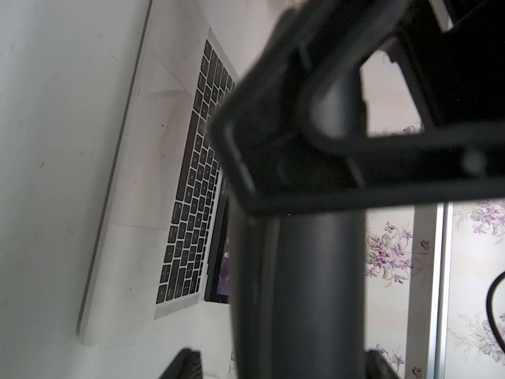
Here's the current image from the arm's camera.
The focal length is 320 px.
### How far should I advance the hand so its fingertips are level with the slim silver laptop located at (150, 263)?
171 mm

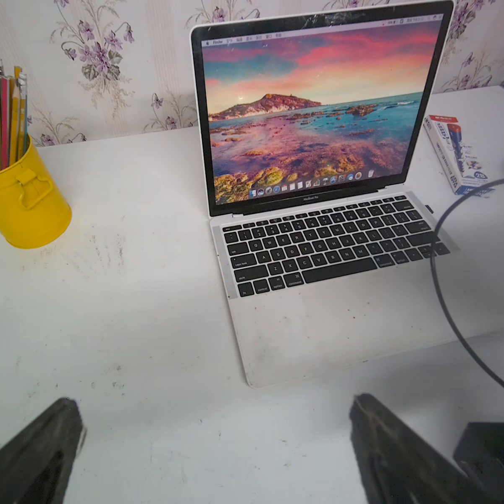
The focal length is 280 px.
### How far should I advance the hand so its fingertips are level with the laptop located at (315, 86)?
313 mm

